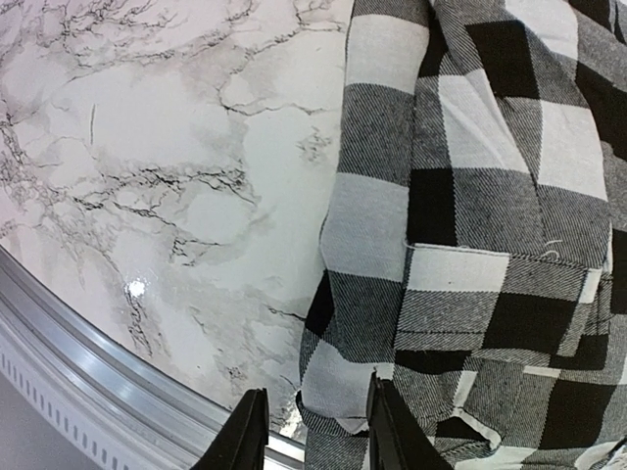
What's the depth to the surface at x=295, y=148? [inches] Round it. I'd estimate 6 in.
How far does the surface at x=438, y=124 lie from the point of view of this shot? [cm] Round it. It's about 13 cm away.
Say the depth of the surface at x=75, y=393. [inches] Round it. 8 in, roughly.
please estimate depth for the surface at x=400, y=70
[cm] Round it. About 13 cm from the camera.
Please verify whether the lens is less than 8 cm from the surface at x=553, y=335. No.
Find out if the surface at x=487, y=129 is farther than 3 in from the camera Yes.
